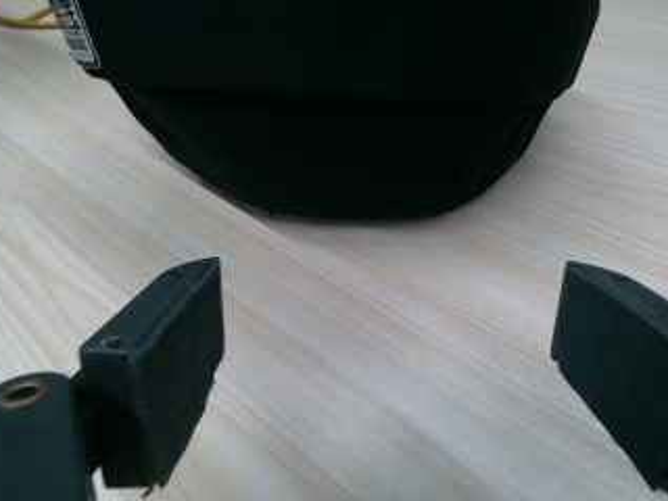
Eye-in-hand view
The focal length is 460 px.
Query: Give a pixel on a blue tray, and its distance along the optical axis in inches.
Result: There isn't a blue tray in this view.
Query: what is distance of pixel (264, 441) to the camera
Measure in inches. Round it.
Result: 5 inches
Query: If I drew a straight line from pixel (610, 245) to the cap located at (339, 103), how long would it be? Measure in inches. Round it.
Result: 5 inches
